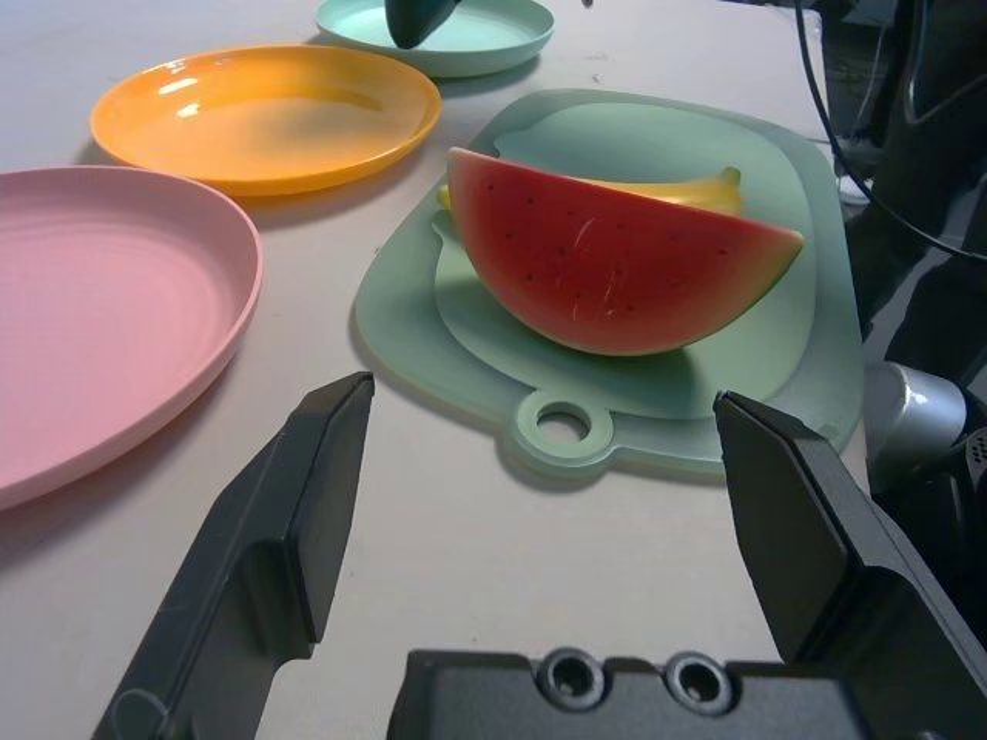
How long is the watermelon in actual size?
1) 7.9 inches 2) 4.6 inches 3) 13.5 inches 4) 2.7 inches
2
